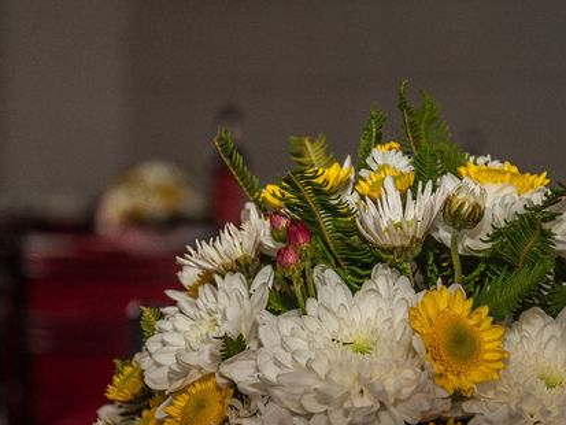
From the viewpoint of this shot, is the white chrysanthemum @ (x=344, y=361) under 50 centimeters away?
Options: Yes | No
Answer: No
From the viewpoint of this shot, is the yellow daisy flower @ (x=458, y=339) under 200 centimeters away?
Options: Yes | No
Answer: Yes
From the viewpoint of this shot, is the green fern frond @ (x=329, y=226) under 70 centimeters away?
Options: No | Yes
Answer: No
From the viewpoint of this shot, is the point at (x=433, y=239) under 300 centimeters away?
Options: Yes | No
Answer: Yes
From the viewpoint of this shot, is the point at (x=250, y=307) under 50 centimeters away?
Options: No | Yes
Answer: No
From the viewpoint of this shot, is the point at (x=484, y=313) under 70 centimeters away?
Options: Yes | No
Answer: No
